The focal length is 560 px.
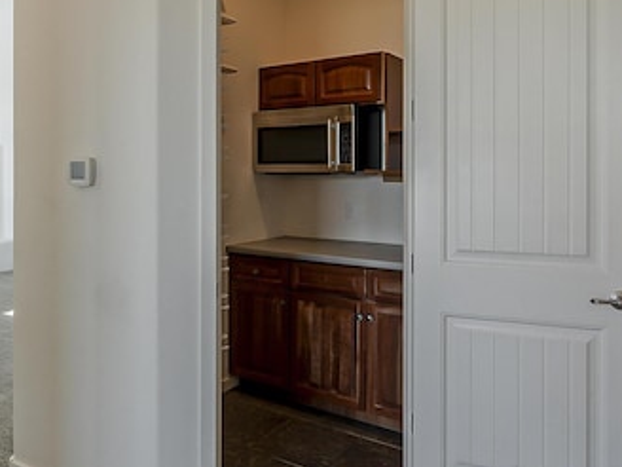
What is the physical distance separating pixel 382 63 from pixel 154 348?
188 cm

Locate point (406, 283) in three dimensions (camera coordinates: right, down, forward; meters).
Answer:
(0.36, 0.18, 2.11)

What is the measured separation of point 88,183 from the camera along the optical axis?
6.65 feet

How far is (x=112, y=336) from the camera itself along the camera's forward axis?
2.06 metres

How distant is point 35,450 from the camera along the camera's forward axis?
7.89 feet

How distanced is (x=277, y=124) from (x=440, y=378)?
1853 millimetres

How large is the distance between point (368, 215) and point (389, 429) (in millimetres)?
1206

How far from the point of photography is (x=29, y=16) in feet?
7.18

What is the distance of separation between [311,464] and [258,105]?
2079 mm

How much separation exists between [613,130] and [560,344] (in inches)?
28.3

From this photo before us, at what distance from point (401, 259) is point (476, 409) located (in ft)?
3.21

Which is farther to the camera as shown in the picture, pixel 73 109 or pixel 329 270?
pixel 329 270

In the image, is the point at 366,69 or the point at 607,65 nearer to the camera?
the point at 607,65

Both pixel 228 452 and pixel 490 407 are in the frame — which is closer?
pixel 490 407

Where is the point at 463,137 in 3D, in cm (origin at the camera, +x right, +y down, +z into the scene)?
(53, -34, 191)

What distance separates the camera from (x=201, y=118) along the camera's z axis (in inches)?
73.0

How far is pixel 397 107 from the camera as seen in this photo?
9.99ft

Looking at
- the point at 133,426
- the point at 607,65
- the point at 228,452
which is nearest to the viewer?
the point at 607,65

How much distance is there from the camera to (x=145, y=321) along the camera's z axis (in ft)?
6.37

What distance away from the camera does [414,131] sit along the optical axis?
2.00 metres

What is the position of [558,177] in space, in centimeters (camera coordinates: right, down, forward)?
(82, -19, 181)

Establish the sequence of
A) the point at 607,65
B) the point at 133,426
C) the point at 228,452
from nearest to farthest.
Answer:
the point at 607,65 → the point at 133,426 → the point at 228,452

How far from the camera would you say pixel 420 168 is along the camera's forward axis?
6.56 ft
